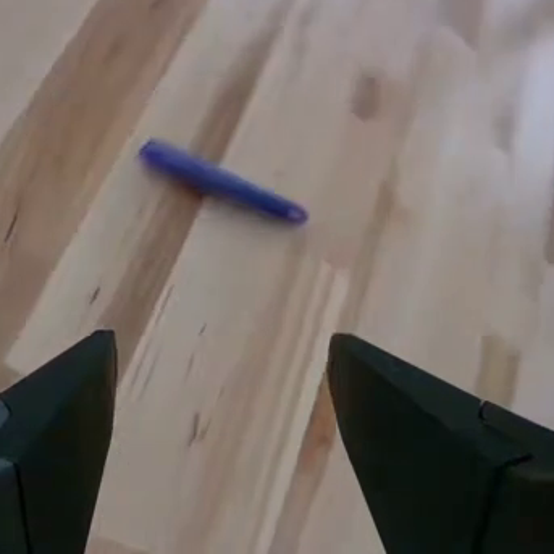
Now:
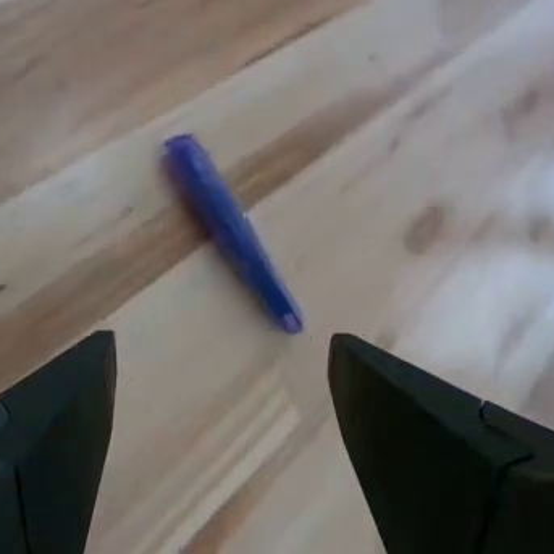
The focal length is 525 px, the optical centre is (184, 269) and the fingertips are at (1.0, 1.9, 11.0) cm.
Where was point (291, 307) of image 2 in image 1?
[289, 205]
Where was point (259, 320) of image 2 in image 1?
[271, 226]
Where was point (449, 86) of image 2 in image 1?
out of view
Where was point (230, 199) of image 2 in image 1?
[202, 164]
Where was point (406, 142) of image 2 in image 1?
[309, 45]
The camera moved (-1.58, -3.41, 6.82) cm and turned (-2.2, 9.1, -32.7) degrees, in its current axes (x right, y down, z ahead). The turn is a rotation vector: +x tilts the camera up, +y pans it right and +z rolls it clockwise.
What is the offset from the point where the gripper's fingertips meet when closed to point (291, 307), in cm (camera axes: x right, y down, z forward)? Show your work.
Same point in image 1: (289, 205)
Lens distortion: small
With the camera's turn undone = (289, 205) rotated by (2.2, -9.1, 32.7) degrees = (232, 230)
Disparity in y = 230 - 307 = -77 px
Pixels from centre = 230 - 269 = -39 px
Depth = (focal length * move down - pixels from centre * move ahead) / disparity = (525 * (-3.41) - (-39) * 6.82) / (-77) = (-1790.25 - (-265.98)) / (-77) = -1524.27 / (-77) = 19.8 cm
Right of the camera = (x - centre x) * depth / focal length = (291 - 184) * 19.8 / 525 = 4.0 cm
Down from the camera = (y - centre y) * depth / focal length = (307 - 269) * 19.8 / 525 = 1.4 cm
Offset = (right, down, depth) - fingertips = (4.0, 1.4, 19.8) - (1.0, 1.9, 11.0) = (3.0, -0.5, 8.8) cm
Between the fingers? no
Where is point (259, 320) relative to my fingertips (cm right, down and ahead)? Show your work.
Same point in image 1: (271, 226)
Lens distortion: small
With the camera's turn undone = (271, 226) rotated by (2.2, -9.1, 32.7) degrees = (206, 238)
Disparity in y = 238 - 320 = -82 px
Pixels from centre = 238 - 269 = -31 px
Depth = (focal length * move down - pixels from centre * move ahead) / disparity = (525 * (-3.41) - (-31) * 6.82) / (-82) = (-1790.25 - (-211.42)) / (-82) = -1578.83 / (-82) = 19.3 cm
Right of the camera = (x - centre x) * depth / focal length = (259 - 184) * 19.3 / 525 = 2.8 cm
Down from the camera = (y - centre y) * depth / focal length = (320 - 269) * 19.3 / 525 = 1.9 cm
Offset = (right, down, depth) - fingertips = (2.8, 1.9, 19.3) - (1.0, 1.9, 11.0) = (1.8, 0.0, 8.3) cm
Between the fingers? no
